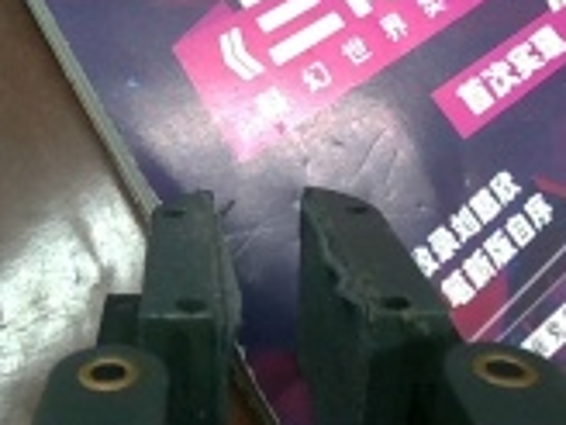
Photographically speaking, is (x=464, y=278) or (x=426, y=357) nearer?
(x=426, y=357)

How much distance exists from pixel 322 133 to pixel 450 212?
22 millimetres

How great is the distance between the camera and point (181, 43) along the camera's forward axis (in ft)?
0.377

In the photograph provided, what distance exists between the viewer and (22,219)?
11.7 centimetres

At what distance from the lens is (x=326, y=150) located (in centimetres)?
11.3

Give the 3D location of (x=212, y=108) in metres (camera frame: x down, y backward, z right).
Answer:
(-0.015, -0.110, -0.011)

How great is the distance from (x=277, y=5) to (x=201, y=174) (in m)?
0.037

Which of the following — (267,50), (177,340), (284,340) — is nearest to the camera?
(177,340)

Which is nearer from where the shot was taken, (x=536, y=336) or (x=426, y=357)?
(x=426, y=357)

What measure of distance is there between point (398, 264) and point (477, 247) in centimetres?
3.7

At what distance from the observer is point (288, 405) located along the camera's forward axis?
0.098 metres

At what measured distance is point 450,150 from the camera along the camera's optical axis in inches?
4.77

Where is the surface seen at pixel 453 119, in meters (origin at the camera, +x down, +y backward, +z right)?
(-0.015, -0.124, 0.027)

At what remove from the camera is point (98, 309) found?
11.5 centimetres

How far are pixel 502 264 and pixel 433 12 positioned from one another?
0.158ft

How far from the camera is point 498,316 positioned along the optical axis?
0.356 feet

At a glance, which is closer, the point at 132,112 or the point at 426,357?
the point at 426,357

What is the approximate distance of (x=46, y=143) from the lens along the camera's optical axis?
0.403 feet

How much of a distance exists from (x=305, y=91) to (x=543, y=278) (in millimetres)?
45

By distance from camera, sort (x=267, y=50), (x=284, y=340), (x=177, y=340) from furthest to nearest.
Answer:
(x=267, y=50)
(x=284, y=340)
(x=177, y=340)

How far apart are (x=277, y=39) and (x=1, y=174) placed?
0.050m

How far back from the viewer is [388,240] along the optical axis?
8.7cm

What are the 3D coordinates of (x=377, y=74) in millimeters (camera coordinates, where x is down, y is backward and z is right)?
(-22, -124, 15)
